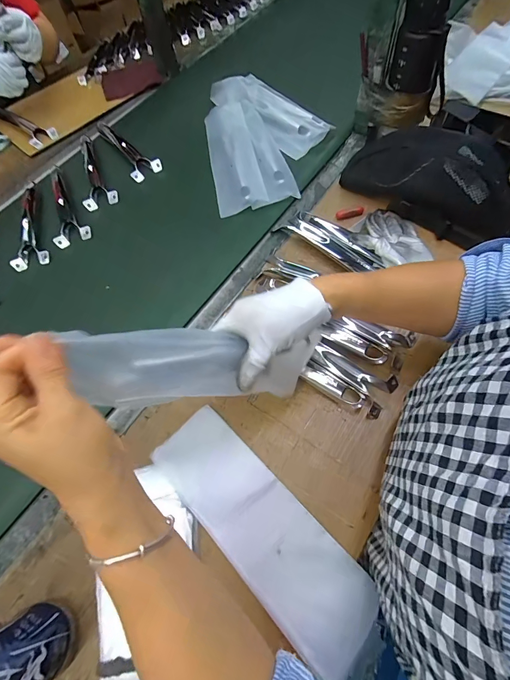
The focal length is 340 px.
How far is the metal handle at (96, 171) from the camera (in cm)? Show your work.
Endpoints: (82, 137), (116, 204)
Actual size ≈ 15.3 cm
Apparent size = √((116 - 82)² + (204 - 137)²) = 75 px
Distance from the camera = focal length × actual size / apparent size = 340 × 15.3 / 75 = 69.4 cm
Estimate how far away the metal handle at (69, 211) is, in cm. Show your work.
Endpoints: (53, 172), (88, 240)
Actual size ≈ 14.6 cm
Apparent size = √((88 - 53)² + (240 - 172)²) = 76 px
Distance from the camera = focal length × actual size / apparent size = 340 × 14.6 / 76 = 65.3 cm
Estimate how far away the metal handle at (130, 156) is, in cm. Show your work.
Endpoints: (100, 123), (142, 182)
Actual size ≈ 15.3 cm
Apparent size = √((142 - 100)² + (182 - 123)²) = 72 px
Distance from the camera = focal length × actual size / apparent size = 340 × 15.3 / 72 = 72.2 cm
